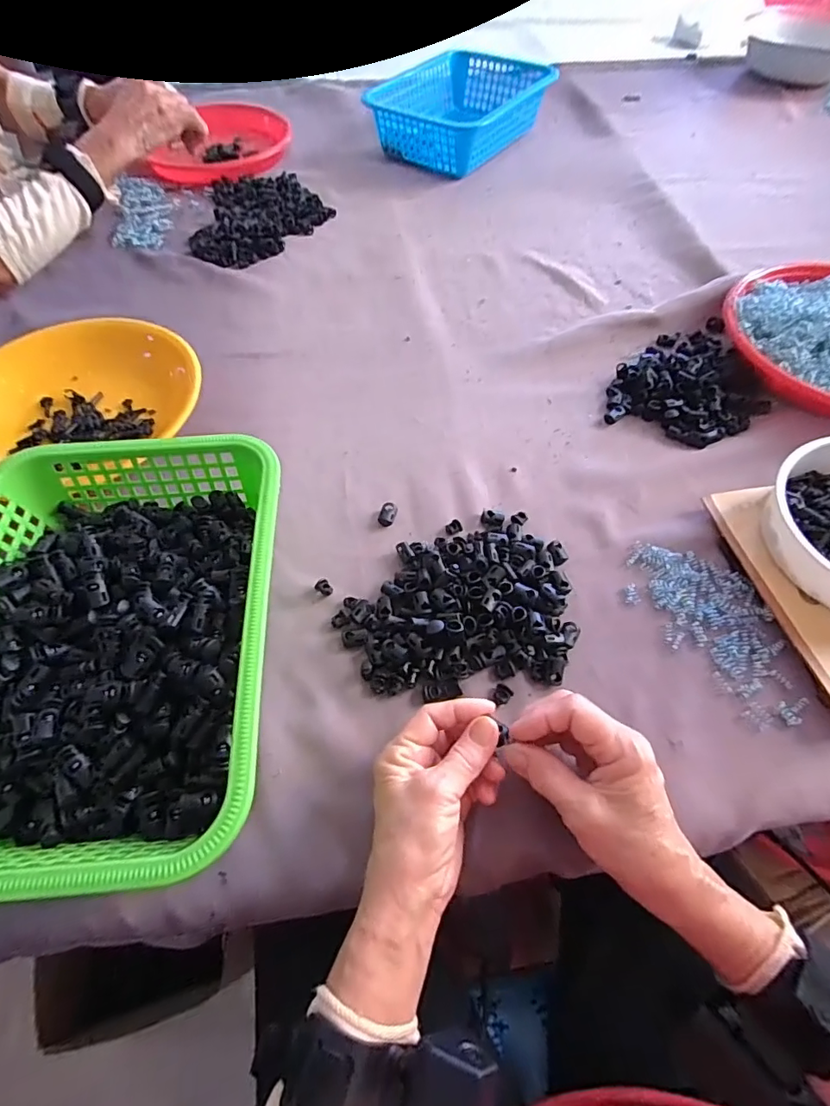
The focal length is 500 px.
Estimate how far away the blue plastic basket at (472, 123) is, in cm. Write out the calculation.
Opposite edges: (384, 154), (555, 68)
Actual span ≈ 32.5 cm
Span in the image = √((555 − 384)² + (154 − 68)²) = 191 px
Distance from the camera = focal length × actual span / span in the image = 500 × 32.5 / 191 = 85.1 cm
